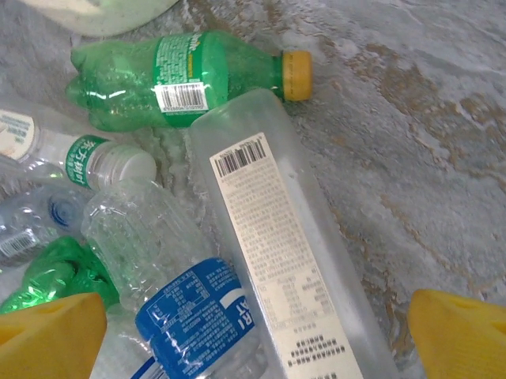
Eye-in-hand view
Measured horizontally, which is nearer the right border of the photo: the green label @ (80, 153) or the green bottle @ (162, 82)?
Answer:
the green bottle
If you rotated this photo by 180 degrees, would the frosted bottle @ (311, 311) be the lower of the two, compared with the green bottle @ (162, 82)?
Answer:
no
Would 'it's to the right of the blue label @ (198, 316)' be a correct hint for locating the frosted bottle @ (311, 311) in this photo?
Answer:
yes
If the robot clears objects from right to left in the image, which does it pick first, the green label @ (80, 153) or the frosted bottle @ (311, 311)?
Answer:
the frosted bottle
A caption banner slides in from one edge of the photo. From which edge, bottom or top, must it come to cover the green label @ (80, 153) before the green bottle @ (162, 82)?
Answer:
bottom
If a point cloud filter discards everything nearer than a cutoff distance, which of the green label @ (80, 153) or the frosted bottle @ (311, 311) could survive while the other is cut?
Answer:
the green label
